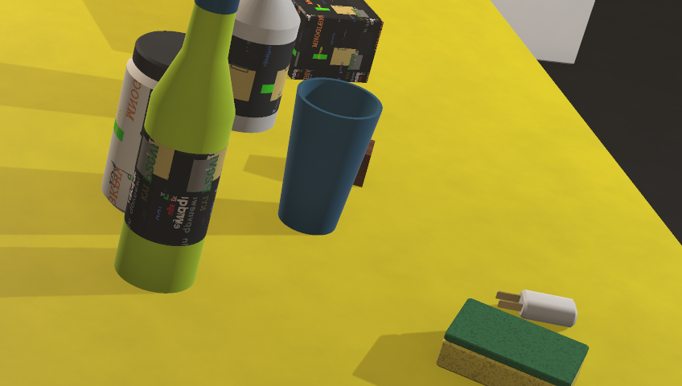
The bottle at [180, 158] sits 4 feet from the camera.
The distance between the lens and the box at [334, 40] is 5 feet.
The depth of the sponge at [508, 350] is 4 feet.
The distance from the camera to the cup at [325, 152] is 5 feet.
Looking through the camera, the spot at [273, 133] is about 5 feet away.
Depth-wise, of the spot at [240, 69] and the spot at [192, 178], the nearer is the spot at [192, 178].
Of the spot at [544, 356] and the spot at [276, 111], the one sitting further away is the spot at [276, 111].
